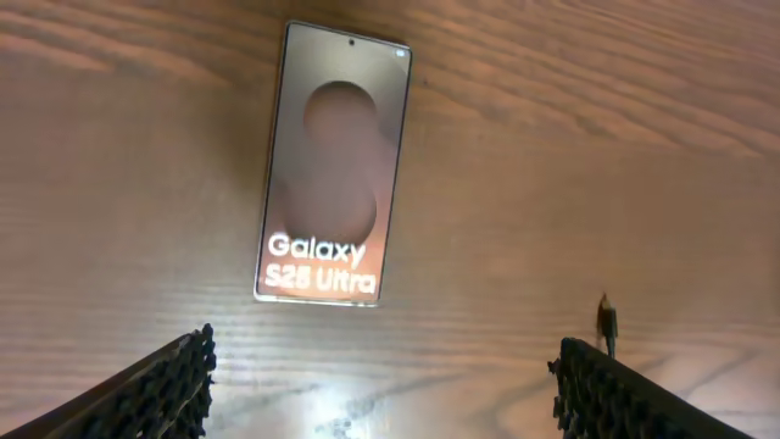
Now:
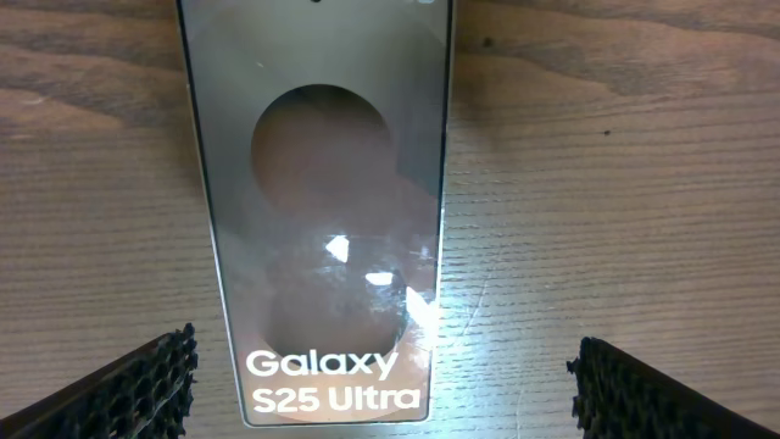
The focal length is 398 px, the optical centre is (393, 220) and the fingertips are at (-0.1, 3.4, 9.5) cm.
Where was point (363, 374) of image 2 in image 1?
[342, 261]
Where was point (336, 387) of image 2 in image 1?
[323, 269]
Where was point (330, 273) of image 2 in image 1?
[334, 187]
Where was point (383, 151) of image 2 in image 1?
[371, 122]
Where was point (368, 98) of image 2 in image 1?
[370, 93]
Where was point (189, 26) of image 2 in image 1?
[289, 41]
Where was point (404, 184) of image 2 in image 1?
[380, 142]
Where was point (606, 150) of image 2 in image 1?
[479, 146]
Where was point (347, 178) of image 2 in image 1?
[353, 133]
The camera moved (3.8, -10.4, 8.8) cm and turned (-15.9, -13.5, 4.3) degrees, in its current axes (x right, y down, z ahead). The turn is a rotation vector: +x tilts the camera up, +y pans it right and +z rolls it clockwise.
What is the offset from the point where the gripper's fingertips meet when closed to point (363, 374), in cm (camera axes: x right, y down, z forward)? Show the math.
In image 1: (342, 261)
Lens distortion: small
With the camera's turn undone = (342, 261) rotated by (15.9, 13.5, -4.3) degrees = (436, 149)
Parallax in y = 149 - 374 = -225 px
Pixels from centre = 149 - 220 = -71 px
Depth = (focal length * move down - pixels from centre * move ahead) / parallax = (398 * (-10.4) - (-71) * 8.8) / (-225) = (-4139.2 - (-624.8)) / (-225) = -3514.4 / (-225) = 15.6 cm
Right of the camera = (x - centre x) * depth / focal length = (363 - 393) * 15.6 / 398 = -1.2 cm
Down from the camera = (y - centre y) * depth / focal length = (374 - 220) * 15.6 / 398 = 6.0 cm
From the fingertips = (right, down, depth) - fingertips = (-1.2, 6.0, 15.6) - (-0.1, 3.4, 9.5) = (-1.1, 2.6, 6.1) cm
Between the fingers? no
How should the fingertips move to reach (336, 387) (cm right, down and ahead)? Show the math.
In image 1: (323, 269)
Lens distortion: small
With the camera's turn undone = (323, 269) rotated by (15.9, 13.5, -4.3) degrees = (418, 159)
Parallax in y = 159 - 387 = -228 px
Pixels from centre = 159 - 220 = -61 px
Depth = (focal length * move down - pixels from centre * move ahead) / parallax = (398 * (-10.4) - (-61) * 8.8) / (-228) = (-4139.2 - (-536.8)) / (-228) = -3602.4 / (-228) = 15.8 cm
Right of the camera = (x - centre x) * depth / focal length = (336 - 393) * 15.8 / 398 = -2.3 cm
Down from the camera = (y - centre y) * depth / focal length = (387 - 220) * 15.8 / 398 = 6.6 cm
From the fingertips = (right, down, depth) - fingertips = (-2.3, 6.6, 15.8) - (-0.1, 3.4, 9.5) = (-2.2, 3.2, 6.3) cm
Between the fingers? no
